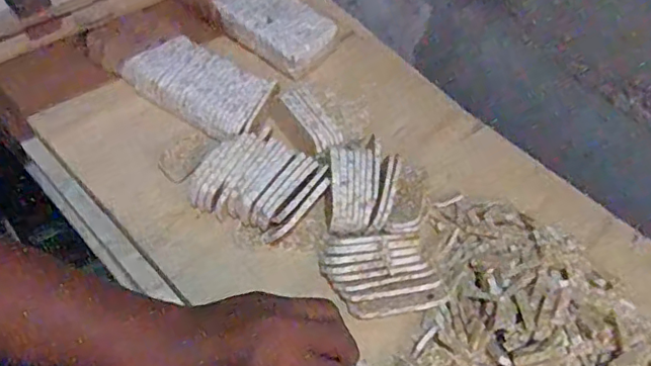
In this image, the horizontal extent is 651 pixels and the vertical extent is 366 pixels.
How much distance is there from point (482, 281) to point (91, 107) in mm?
444

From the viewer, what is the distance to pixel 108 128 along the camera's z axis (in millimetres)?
608

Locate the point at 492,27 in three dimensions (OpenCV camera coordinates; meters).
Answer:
(0.204, -0.192, 0.758)

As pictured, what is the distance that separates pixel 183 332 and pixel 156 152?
10.40 inches

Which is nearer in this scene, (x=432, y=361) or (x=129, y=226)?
(x=432, y=361)

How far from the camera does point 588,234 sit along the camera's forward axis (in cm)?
62.3

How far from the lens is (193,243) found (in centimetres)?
54.4

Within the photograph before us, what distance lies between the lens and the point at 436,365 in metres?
0.49

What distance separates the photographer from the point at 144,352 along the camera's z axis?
1.206 feet

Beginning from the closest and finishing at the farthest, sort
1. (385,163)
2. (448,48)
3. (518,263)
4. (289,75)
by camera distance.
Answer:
(518,263) → (385,163) → (289,75) → (448,48)

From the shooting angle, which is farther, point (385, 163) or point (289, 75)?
point (289, 75)

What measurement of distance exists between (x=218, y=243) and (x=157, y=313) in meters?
0.16

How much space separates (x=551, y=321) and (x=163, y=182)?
0.38 m

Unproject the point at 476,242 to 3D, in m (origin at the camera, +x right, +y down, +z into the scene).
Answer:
(0.140, 0.057, 0.560)

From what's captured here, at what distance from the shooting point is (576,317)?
48.1cm

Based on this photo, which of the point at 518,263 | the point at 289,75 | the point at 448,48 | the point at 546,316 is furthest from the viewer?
the point at 448,48

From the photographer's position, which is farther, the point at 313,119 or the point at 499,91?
the point at 499,91

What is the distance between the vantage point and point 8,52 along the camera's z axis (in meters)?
0.50

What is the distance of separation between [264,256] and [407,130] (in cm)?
22.7

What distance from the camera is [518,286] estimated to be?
0.51m

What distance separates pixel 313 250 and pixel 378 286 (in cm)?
7.6

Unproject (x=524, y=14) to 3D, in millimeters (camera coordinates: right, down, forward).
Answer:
(237, -202, 741)

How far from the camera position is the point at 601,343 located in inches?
18.26
